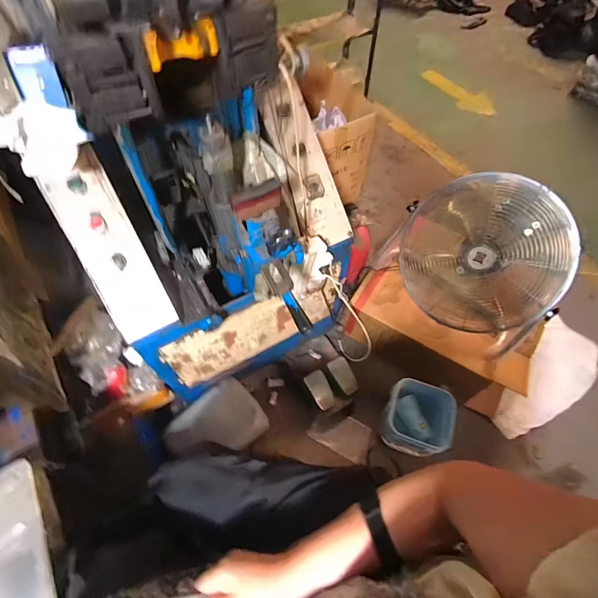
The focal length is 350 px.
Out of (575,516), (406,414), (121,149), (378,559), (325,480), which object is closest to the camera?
(575,516)

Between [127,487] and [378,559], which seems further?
[127,487]

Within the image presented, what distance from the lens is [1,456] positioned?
2.106 feet

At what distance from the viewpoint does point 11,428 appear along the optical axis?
0.677 m

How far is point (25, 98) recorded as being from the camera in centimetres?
64.2

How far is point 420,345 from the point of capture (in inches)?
54.03

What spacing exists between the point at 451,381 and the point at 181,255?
1.075 m

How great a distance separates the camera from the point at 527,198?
108.4 cm

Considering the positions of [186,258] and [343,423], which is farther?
[343,423]

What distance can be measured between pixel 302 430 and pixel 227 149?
1070 millimetres

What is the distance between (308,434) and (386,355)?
438mm

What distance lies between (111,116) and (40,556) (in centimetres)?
68.6

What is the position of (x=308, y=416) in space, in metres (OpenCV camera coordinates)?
(0.037, 0.463, 1.390)

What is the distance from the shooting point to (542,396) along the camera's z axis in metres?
1.416

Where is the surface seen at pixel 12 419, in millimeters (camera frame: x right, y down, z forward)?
(-551, 232, 682)

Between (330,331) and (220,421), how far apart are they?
57.1 cm

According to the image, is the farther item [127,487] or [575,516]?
[127,487]

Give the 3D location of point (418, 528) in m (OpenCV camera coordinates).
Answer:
(0.127, 0.246, 0.379)

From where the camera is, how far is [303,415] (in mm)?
1392

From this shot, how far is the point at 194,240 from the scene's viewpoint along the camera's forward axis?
1235mm

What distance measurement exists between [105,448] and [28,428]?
420mm

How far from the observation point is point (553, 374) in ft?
4.694

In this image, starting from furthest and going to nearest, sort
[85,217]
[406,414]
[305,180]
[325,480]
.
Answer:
[406,414], [305,180], [85,217], [325,480]
